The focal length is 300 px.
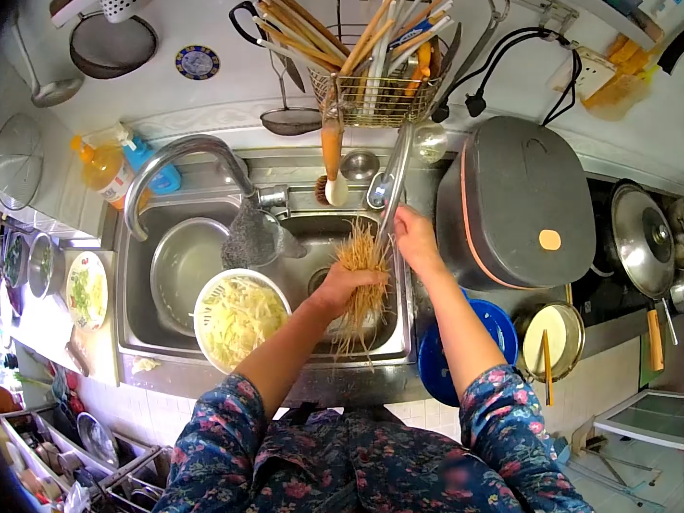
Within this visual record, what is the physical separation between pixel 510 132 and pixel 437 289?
0.298 meters

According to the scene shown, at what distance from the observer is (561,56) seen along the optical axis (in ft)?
0.855

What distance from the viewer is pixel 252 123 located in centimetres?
51.0

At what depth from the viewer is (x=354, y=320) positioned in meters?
0.472

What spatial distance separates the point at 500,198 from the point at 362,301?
26.8 centimetres

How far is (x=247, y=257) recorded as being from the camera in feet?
1.817

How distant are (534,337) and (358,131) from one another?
0.612 m

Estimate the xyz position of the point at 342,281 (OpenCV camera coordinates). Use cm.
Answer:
(0.0, 3.8, 45.3)

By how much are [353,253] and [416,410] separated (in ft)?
3.680

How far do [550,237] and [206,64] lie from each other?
59.7 cm

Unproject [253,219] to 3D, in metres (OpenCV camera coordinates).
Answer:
(-0.170, -0.068, 0.545)

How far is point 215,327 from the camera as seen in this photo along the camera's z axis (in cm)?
53.0

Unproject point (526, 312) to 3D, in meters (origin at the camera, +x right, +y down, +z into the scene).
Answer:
(0.420, 0.136, 0.579)

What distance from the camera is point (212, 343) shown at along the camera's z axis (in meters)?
0.528

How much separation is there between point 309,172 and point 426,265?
0.404 meters

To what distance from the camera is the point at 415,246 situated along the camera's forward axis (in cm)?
43.4

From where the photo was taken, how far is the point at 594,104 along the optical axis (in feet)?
1.114

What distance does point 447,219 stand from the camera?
58.0 centimetres
